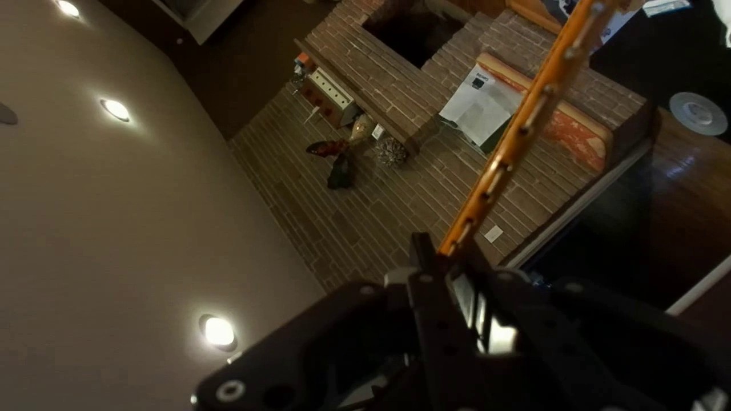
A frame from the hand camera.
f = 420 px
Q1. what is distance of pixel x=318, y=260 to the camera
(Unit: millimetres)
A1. 3494 millimetres

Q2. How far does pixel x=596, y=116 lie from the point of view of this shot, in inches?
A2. 101.2 inches

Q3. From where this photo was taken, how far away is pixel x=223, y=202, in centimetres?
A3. 300.6 centimetres

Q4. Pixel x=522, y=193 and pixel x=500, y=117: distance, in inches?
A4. 21.9 inches

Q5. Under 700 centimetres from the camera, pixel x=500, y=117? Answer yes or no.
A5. yes

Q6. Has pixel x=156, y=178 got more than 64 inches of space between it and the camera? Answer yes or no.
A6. yes

